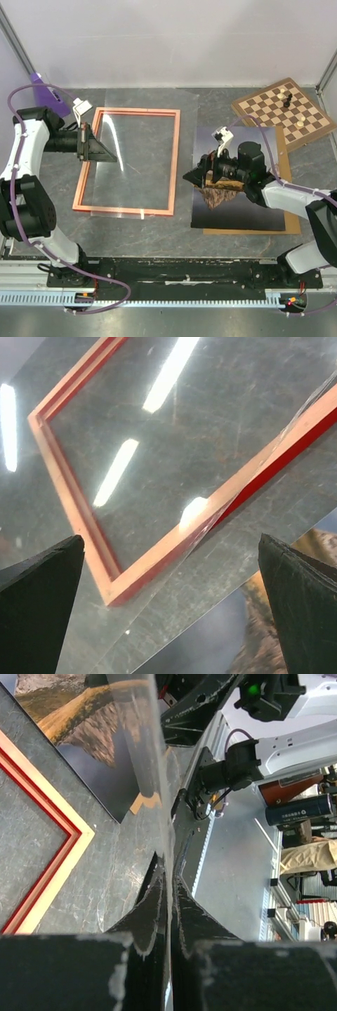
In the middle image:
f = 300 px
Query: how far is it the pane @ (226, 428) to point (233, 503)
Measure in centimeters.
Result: 8.4
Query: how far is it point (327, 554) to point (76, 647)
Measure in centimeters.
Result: 24.6
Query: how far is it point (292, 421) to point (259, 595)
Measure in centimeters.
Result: 15.4
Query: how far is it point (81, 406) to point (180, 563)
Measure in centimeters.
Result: 28.6
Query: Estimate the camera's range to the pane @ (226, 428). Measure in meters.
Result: 0.300
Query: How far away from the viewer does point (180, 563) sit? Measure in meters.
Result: 0.276
